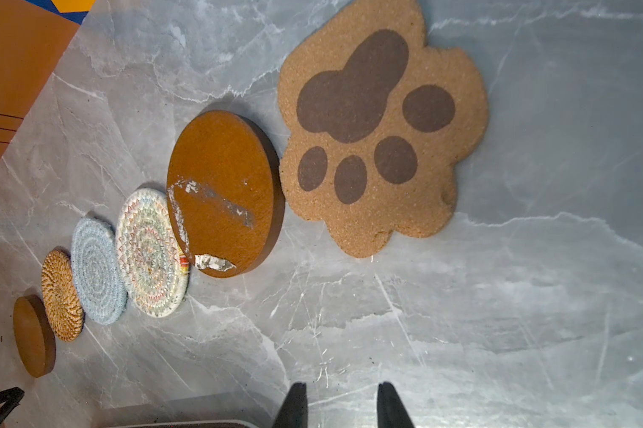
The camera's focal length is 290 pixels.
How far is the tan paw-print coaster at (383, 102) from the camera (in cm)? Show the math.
Actual size ≈ 11.5 cm
Edge pixels: (292, 208), (463, 52)
Size in pixels = √((463 − 292)² + (208 − 52)²) = 231 px
Distance from the camera = focal length × actual size ÷ size in pixels = 290 × 11.5 ÷ 231 = 14.4 cm
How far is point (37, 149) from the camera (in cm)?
36.3
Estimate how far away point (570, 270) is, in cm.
12.0
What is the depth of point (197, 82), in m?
0.22
